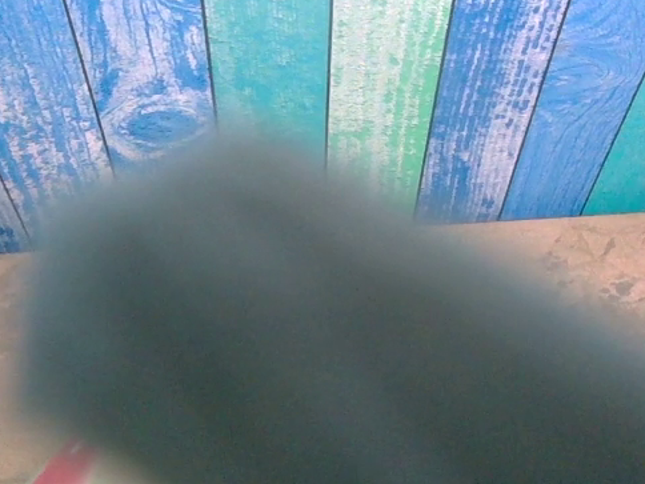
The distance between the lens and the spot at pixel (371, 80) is 44.2cm.
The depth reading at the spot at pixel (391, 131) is 47.6cm.
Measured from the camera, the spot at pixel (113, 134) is 44.3cm away.
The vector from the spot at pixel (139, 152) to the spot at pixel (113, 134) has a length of 2.5cm.
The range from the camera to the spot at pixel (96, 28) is 38.7cm.
